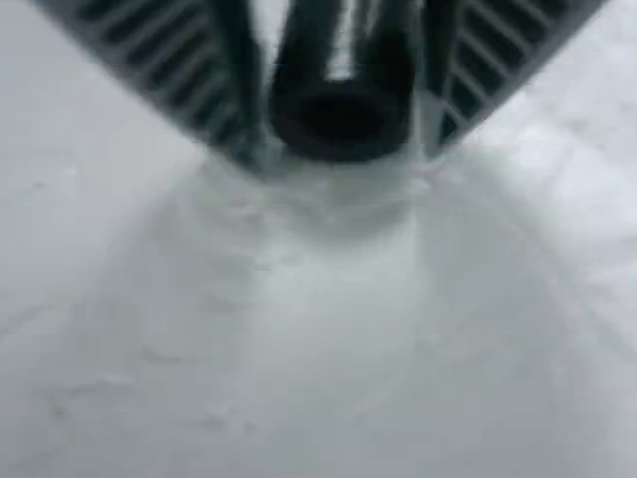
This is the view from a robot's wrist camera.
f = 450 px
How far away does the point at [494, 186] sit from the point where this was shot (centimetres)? approx. 11.7 centimetres
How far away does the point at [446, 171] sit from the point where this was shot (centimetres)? approx. 11.7 centimetres
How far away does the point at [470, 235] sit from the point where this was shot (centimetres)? approx. 12.3 centimetres
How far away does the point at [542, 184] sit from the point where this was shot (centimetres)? approx. 11.6 centimetres
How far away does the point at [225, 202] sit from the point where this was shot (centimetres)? approx. 12.7 centimetres
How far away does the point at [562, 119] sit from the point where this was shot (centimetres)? approx. 10.9 centimetres
